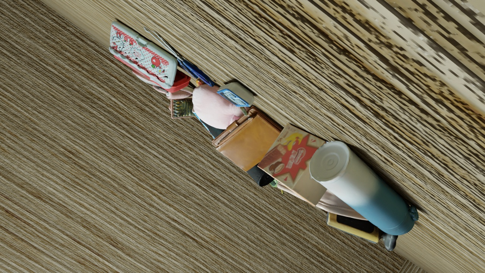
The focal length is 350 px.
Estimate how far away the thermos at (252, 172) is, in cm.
83.2
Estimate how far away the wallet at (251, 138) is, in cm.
71.0
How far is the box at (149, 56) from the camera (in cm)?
82.1
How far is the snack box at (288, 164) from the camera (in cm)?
58.6
